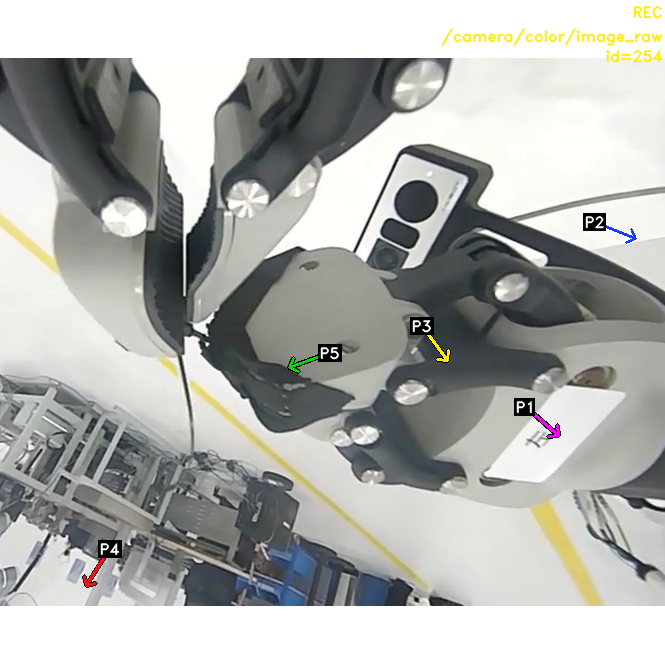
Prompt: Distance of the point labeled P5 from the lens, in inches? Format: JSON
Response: {"value_in": 4.7}

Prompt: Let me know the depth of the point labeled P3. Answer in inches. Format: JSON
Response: {"value_in": 5.2}

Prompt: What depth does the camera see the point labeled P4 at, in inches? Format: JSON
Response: {"value_in": 160.9}

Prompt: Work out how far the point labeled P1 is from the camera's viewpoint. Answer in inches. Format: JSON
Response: {"value_in": 6.2}

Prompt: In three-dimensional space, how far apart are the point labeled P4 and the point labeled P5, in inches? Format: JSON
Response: {"value_in": 208.6}

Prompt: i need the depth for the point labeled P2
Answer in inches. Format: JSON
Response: {"value_in": 17.5}

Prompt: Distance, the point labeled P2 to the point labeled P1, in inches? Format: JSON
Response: {"value_in": 13.5}

